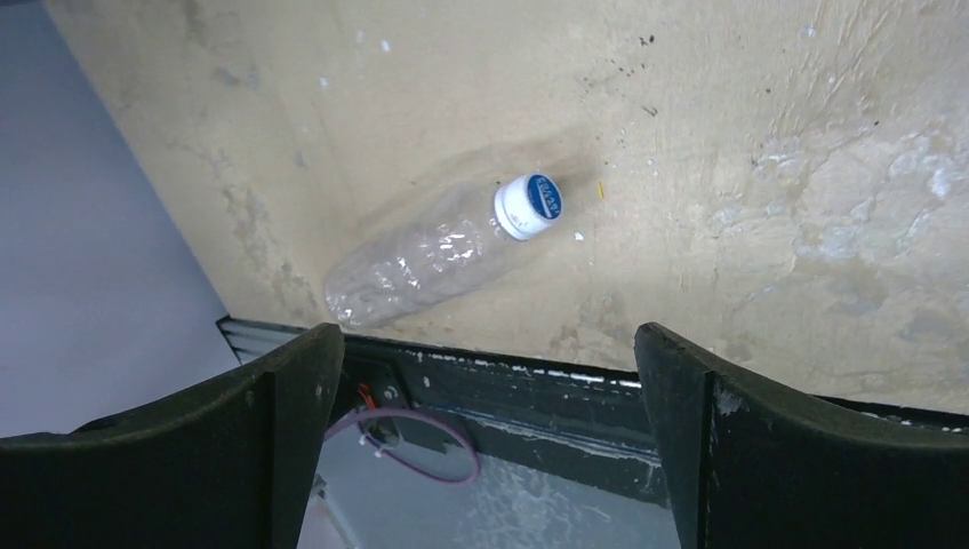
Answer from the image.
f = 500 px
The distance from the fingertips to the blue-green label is one hundred twenty-one millimetres.
